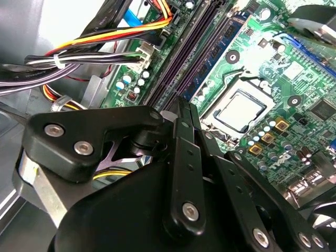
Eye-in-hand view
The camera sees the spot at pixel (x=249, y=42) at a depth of 17.3cm.
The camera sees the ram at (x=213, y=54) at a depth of 17.8cm.
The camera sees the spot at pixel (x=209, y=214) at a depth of 7.7cm.
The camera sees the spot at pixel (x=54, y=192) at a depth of 6.9cm.
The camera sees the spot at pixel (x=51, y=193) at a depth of 7.0cm.
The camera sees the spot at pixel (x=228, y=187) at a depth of 8.5cm.
